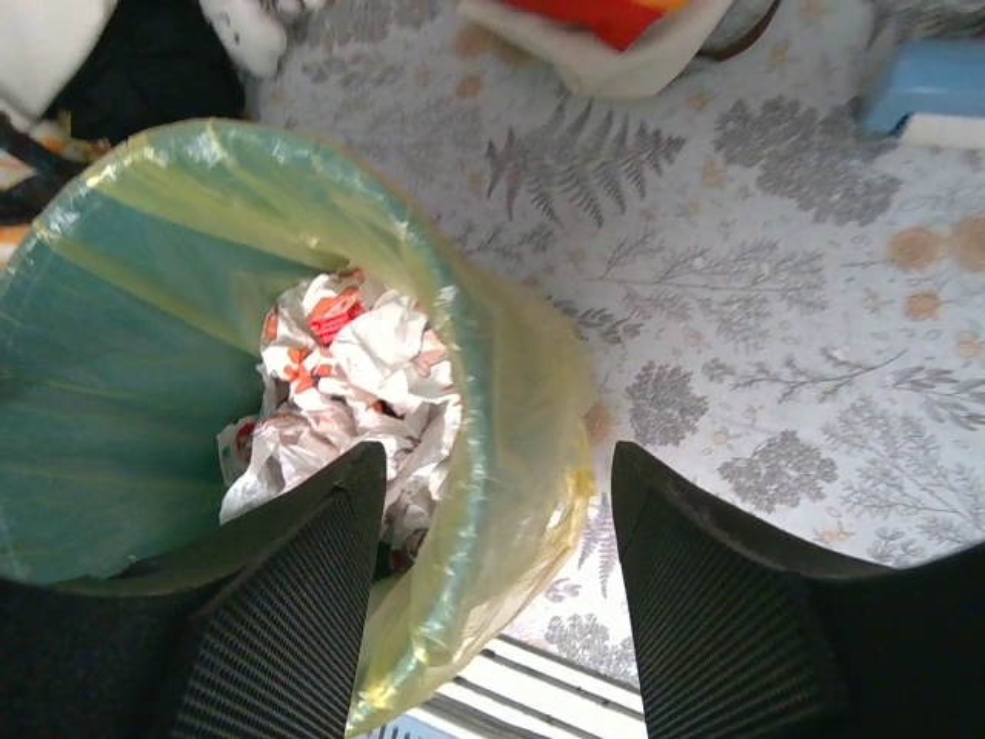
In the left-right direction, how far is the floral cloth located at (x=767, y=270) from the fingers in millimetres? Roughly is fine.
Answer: 191 mm right
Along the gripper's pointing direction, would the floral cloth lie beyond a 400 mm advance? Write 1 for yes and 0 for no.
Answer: 0
